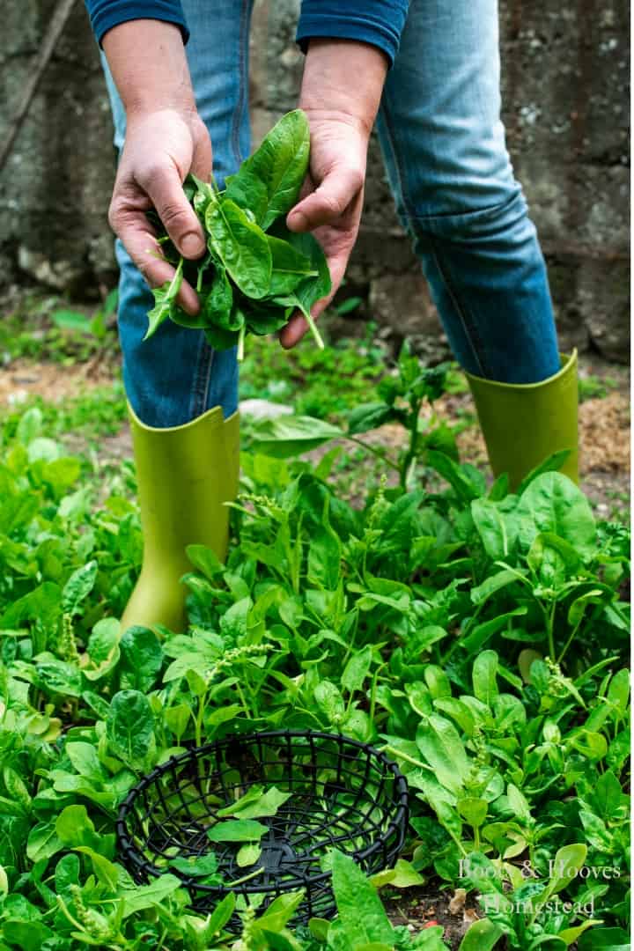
Input: The black wire basket length, in m? Number only.
Output: 0.26
Input: Okay, the black wire basket versus the green rubber boot at pixel (180, 506): which one's closer to the camera?
Output: black wire basket
